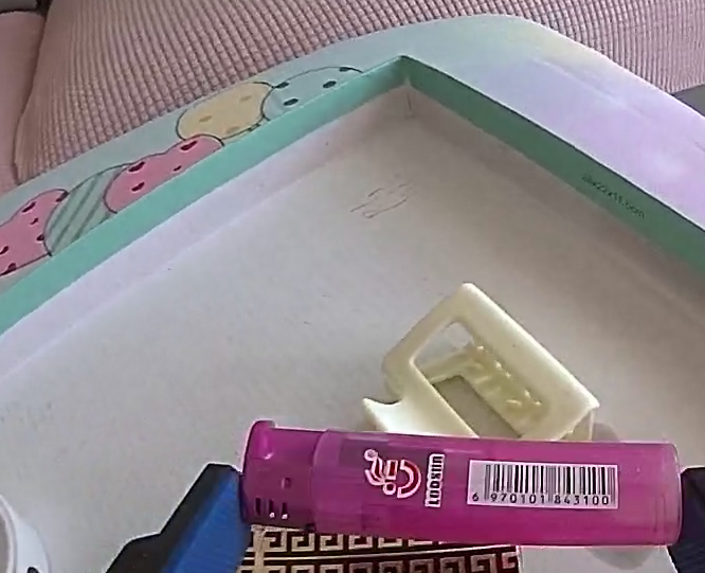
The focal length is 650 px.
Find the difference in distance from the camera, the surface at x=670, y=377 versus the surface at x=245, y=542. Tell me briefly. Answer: 6.4 centimetres behind.
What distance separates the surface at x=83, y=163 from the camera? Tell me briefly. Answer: About 33.9 centimetres from the camera.
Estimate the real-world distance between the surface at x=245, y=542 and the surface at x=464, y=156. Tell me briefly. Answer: About 18.7 centimetres, straight-line.
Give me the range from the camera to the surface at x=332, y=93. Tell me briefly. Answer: Its depth is about 25.8 centimetres.
